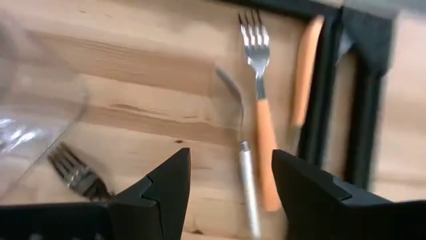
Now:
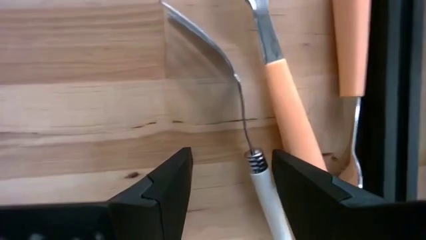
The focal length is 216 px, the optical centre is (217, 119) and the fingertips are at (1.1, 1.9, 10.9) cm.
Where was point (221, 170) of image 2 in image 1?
[224, 149]
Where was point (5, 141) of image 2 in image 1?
[122, 108]
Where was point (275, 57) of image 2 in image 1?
[262, 98]
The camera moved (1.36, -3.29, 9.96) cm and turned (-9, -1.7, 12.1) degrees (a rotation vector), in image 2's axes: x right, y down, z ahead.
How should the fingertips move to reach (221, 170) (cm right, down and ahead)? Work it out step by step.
Same point in image 1: (224, 149)
Lens distortion: small
Corrected for the turn = (224, 149) rotated by (9, 1.7, -12.1) degrees = (233, 112)
Parallax in y = 112 - 170 = -58 px
Pixels from centre = 112 - 119 = -7 px
Depth = (focal length × move down - pixels from centre × move ahead) / parallax = (216 × (-3.29) - (-7) × 9.96) / (-58) = (-710.64 - (-69.72)) / (-58) = -640.92 / (-58) = 11.1 cm
Right of the camera = (x - centre x) × depth / focal length = (221 - 217) × 11.1 / 216 = 0.2 cm
Down from the camera = (y - centre y) × depth / focal length = (170 - 119) × 11.1 / 216 = 2.6 cm
From the fingertips = (right, down, depth) - fingertips = (0.2, 2.6, 11.1) - (1.1, 1.9, 10.9) = (-0.9, 0.7, 0.2) cm
Would closing now pinch that exact spot? yes
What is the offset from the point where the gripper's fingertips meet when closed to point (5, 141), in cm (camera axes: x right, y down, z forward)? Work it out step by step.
Same point in image 1: (122, 108)
Lens distortion: small
Corrected for the turn = (122, 108) rotated by (9, 1.7, -12.1) degrees = (125, 94)
Parallax in x = 125 - 5 = 120 px
Pixels from centre = 125 - 217 = -92 px
Depth = (focal length × move right - pixels from centre × move ahead) / parallax = (216 × 1.36 - (-92) × 9.96) / 120 = (293.76 - (-916.32)) / 120 = 1210.08 / 120 = 10.1 cm
Right of the camera = (x - centre x) × depth / focal length = (5 - 217) × 10.1 / 216 = -9.9 cm
Down from the camera = (y - centre y) × depth / focal length = (141 - 119) × 10.1 / 216 = 1.0 cm
From the fingertips = (right, down, depth) - fingertips = (-9.9, 1.0, 10.1) - (1.1, 1.9, 10.9) = (-11.0, -0.9, -0.8) cm
Would closing now pinch that exact spot? no
